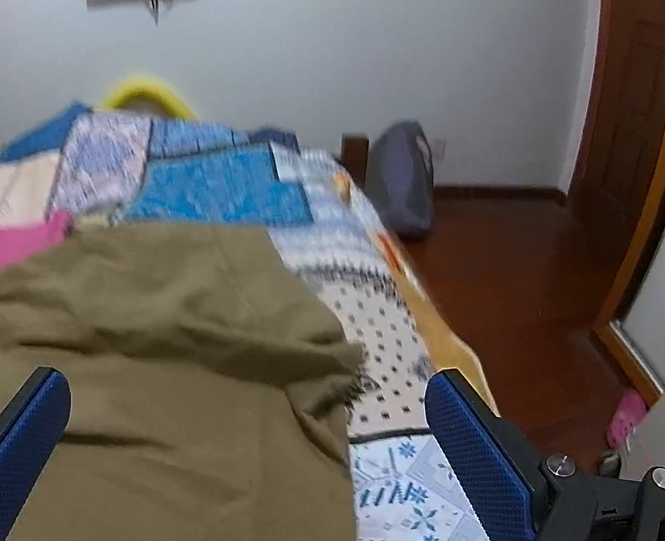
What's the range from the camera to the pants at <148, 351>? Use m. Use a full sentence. The photo places the pants at <148, 351> at a depth of 0.290 m.
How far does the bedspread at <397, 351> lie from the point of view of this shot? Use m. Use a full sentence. Relative to the camera, the bedspread at <397, 351> sits at a depth of 0.383 m.
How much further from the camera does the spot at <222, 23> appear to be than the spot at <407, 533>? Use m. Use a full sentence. The distance from the camera to the spot at <222, 23> exceeds that to the spot at <407, 533> by 1.104 m.
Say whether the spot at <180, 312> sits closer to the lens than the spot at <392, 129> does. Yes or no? yes
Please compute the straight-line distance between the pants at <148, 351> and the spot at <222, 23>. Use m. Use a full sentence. From the pants at <148, 351> to the spot at <222, 23> it is 1.445 m.
